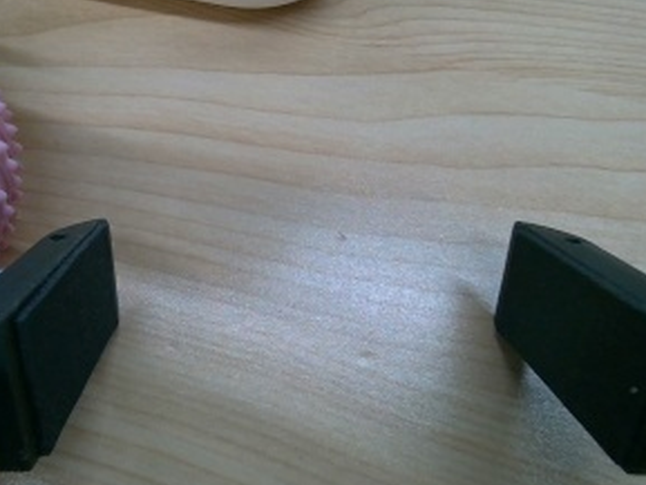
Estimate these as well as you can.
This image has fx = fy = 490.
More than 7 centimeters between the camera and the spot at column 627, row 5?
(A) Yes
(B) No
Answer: A
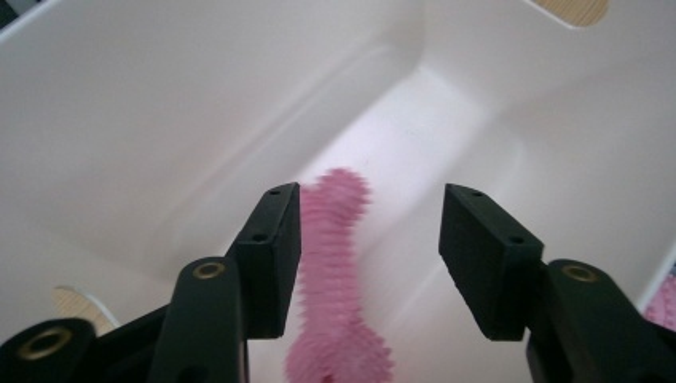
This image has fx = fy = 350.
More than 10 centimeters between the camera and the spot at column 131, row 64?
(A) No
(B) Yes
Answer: B
